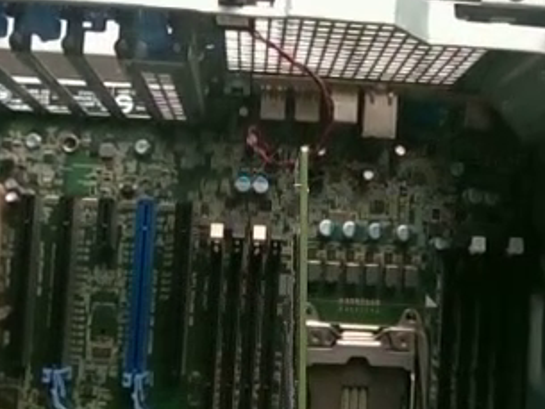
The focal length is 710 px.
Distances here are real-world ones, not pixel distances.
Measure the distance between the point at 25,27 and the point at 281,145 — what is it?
6.07 inches

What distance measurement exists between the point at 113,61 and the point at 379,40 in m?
0.109

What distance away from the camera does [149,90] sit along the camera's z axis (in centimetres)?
31.5

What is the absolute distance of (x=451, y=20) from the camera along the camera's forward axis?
255 mm

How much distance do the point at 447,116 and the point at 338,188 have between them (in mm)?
71

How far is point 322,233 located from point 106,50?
15.2 cm

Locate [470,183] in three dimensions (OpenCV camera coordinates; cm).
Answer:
(10.8, -1.1, 38.7)

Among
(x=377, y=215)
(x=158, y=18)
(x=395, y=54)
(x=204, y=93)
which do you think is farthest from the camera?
(x=377, y=215)

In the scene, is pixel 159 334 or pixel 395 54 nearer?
pixel 395 54

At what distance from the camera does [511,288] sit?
378 mm

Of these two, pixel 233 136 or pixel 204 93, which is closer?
pixel 204 93

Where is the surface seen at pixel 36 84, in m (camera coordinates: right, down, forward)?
(-0.107, -0.054, 0.321)

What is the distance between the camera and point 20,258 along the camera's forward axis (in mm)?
368

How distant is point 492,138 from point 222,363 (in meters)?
0.191

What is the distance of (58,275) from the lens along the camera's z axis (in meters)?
0.369

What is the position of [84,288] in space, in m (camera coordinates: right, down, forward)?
(-0.100, 0.045, 0.372)

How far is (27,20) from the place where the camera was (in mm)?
265

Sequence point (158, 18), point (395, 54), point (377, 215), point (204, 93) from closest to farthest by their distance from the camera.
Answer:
point (158, 18), point (395, 54), point (204, 93), point (377, 215)

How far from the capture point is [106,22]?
274mm

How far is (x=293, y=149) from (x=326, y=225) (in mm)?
45

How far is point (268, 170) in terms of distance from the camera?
0.382 m

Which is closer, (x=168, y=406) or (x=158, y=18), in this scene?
(x=158, y=18)

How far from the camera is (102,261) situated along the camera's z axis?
37.4 centimetres
